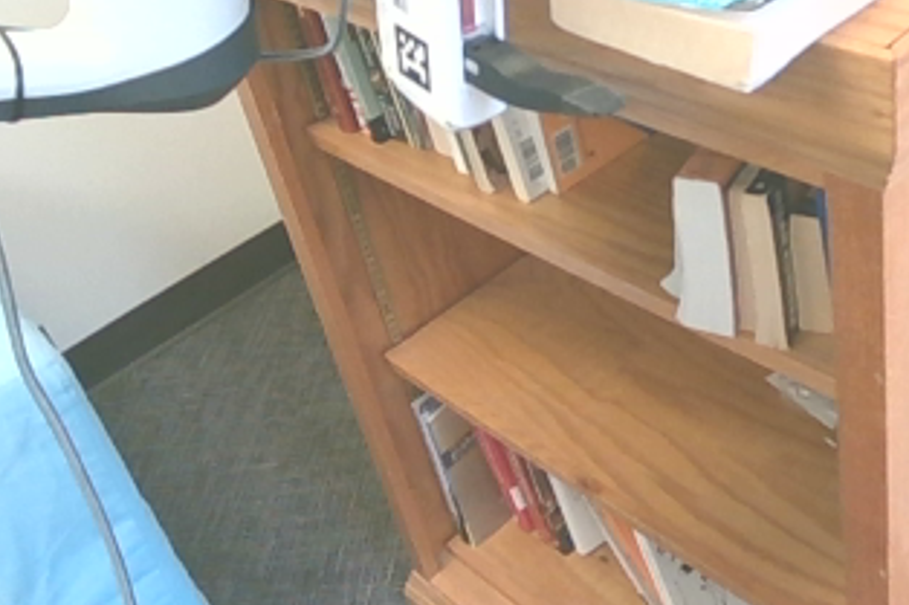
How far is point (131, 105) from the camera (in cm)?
61.4
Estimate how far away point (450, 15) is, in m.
0.564
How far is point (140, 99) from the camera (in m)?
0.614
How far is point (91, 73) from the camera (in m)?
0.598
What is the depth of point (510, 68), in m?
0.549
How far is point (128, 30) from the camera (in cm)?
59.8
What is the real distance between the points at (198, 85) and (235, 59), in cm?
2.6
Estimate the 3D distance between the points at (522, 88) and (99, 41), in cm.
23.8
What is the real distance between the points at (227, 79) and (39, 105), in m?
0.097
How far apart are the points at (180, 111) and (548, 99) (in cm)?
23.4
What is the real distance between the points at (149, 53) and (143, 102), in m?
0.029
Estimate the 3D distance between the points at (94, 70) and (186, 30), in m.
0.052
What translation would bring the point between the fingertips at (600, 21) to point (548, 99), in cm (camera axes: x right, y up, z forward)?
-2.5, -3.2, 3.6
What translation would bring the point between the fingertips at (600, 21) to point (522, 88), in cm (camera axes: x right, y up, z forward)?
-3.8, -2.6, 5.0
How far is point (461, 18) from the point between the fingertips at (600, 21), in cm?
10.8
